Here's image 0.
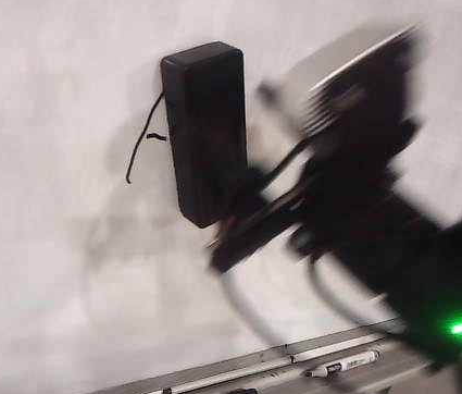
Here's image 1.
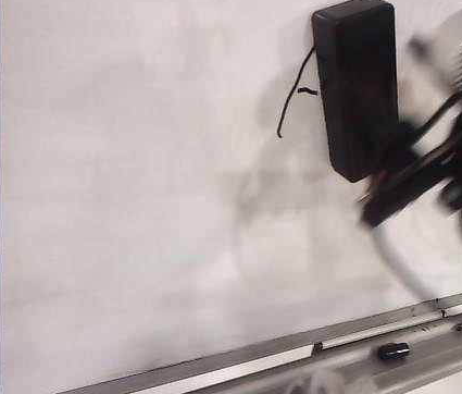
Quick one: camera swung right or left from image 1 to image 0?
right
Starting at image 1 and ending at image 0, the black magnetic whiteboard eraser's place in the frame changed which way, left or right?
left
